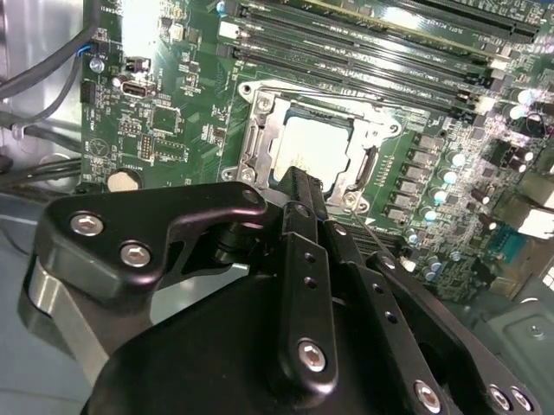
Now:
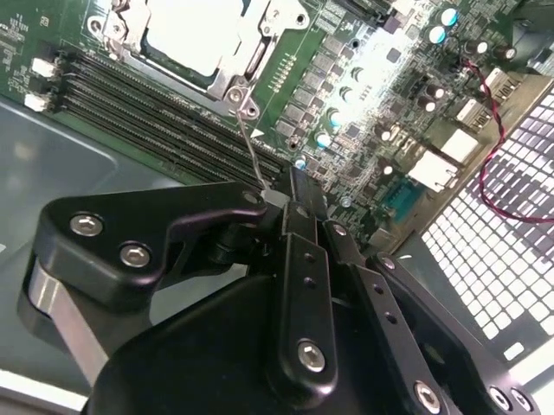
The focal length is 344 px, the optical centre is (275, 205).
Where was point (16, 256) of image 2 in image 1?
hidden
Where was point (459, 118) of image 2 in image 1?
[551, 172]
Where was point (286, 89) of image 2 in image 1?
[389, 182]
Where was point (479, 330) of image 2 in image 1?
out of view
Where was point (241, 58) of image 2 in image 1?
[352, 171]
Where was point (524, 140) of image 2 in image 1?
out of view
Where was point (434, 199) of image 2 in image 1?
[545, 243]
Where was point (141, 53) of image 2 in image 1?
[269, 187]
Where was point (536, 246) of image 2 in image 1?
out of view
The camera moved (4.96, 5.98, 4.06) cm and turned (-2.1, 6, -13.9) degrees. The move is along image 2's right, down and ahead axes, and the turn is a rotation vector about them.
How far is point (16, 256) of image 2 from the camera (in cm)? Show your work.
Same point in image 1: hidden, so can't triangulate
Estimated depth ≈ 12.7 cm
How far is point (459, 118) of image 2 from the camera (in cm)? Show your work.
Same point in image 1: (551, 172)
Lens distortion: small
With the camera's turn undone = (551, 172) rotated by (2.1, -6, 13.9) degrees = (498, 221)
Shift in y = 221 − 118 = 103 px
Pixels from centre = 221 − 205 = 16 px
Depth = (focal length × move down − pixels from centre × move ahead) / shift = (344 × 5.98 − 16 × 4.06) / 103 = (2057.12 − 64.96) / 103 = 1992.16 / 103 = 19.3 cm
